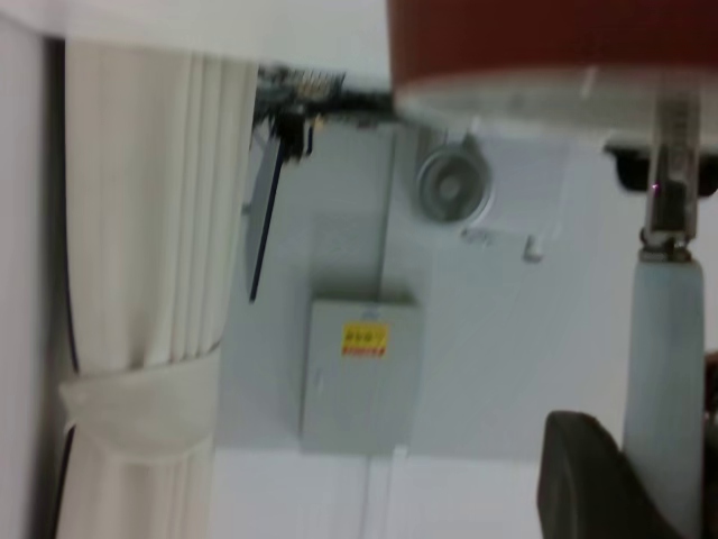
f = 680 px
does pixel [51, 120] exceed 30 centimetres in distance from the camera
Yes.
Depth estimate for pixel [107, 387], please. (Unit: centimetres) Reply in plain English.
The distance from the camera to pixel [107, 387] is 70.8 centimetres.
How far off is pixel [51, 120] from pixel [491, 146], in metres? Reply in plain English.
Pixel [491, 146] and pixel [51, 120] sit about 2.221 metres from each other.
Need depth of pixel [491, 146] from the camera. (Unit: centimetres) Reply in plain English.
Measured from the camera, pixel [491, 146] is 270.7 centimetres away.
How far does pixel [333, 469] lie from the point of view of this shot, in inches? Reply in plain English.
The camera is separated from pixel [333, 469] by 120.4 inches.
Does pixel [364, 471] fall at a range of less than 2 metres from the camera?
No.
